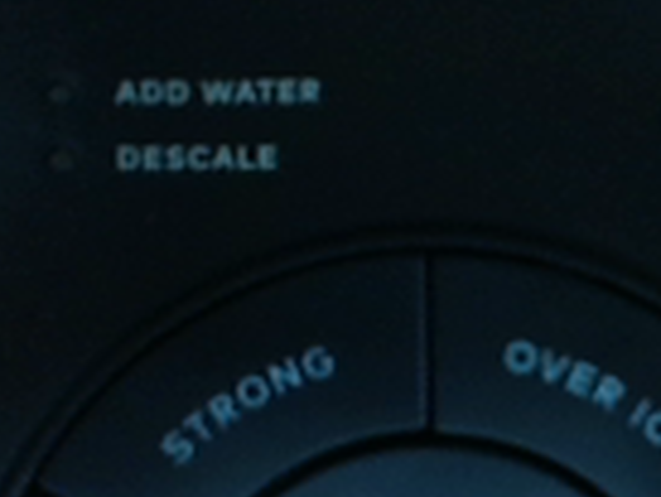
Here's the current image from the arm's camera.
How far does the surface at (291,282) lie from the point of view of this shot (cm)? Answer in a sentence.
From where the picture was taken, the surface at (291,282) is about 10.7 centimetres away.

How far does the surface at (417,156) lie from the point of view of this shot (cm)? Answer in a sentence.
From where the picture was taken, the surface at (417,156) is about 10.7 centimetres away.

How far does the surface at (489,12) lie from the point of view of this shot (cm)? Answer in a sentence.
From where the picture was taken, the surface at (489,12) is about 10.6 centimetres away.

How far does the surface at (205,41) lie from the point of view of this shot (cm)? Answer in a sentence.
From where the picture was taken, the surface at (205,41) is about 10.9 centimetres away.

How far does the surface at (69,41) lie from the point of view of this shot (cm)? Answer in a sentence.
From where the picture was taken, the surface at (69,41) is about 11.0 centimetres away.

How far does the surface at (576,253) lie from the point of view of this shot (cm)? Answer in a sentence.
From where the picture was taken, the surface at (576,253) is about 10.5 centimetres away.

